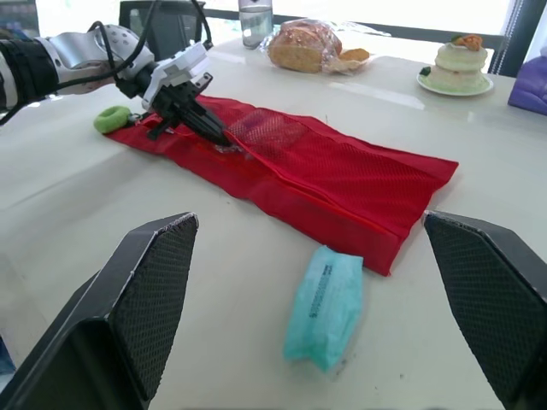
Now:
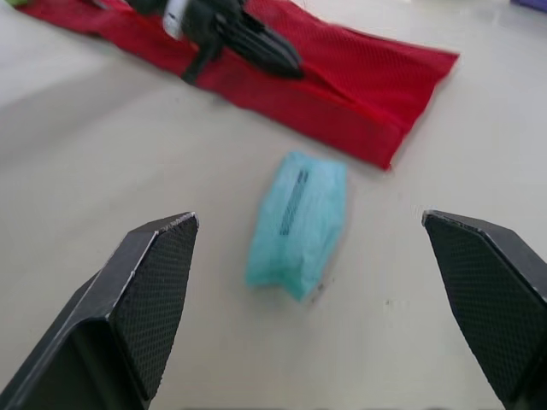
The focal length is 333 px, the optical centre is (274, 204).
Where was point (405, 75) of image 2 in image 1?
[409, 181]
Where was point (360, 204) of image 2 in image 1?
[375, 291]
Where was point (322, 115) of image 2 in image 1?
[341, 218]
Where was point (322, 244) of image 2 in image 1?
[343, 326]
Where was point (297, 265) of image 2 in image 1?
[323, 342]
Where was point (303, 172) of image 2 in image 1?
[328, 266]
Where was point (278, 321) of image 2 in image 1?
[309, 391]
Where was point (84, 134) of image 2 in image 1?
hidden
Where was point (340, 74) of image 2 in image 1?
[355, 182]
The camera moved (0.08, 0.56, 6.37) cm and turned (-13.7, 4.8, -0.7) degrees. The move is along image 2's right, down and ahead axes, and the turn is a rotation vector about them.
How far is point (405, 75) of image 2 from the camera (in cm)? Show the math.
Match in image 1: (409, 181)
Lens distortion: small
Without the rotation = (409, 181) rotated by (13.7, -4.8, 0.7) degrees = (383, 102)
Disparity in y = 102 - 75 = 27 px
Pixels from centre = 102 - 204 = -102 px
Depth = (focal length * move down - pixels from centre * move ahead) / disparity = (333 * 0.56 - (-102) * 6.37) / 27 = (186.48 - (-649.74)) / 27 = 836.22 / 27 = 31.0 cm
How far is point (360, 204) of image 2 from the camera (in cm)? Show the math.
Match in image 1: (375, 291)
Lens distortion: small
Without the rotation = (375, 291) rotated by (13.7, -4.8, 0.7) degrees = (342, 209)
Disparity in x = 342 - 360 = -18 px
Pixels from centre = 342 - 274 = 68 px
Depth = (focal length * move right - pixels from centre * move ahead) / disparity = (333 * 0.08 - 68 * 6.37) / (-18) = (26.64 - 433.16) / (-18) = -406.52 / (-18) = 22.6 cm
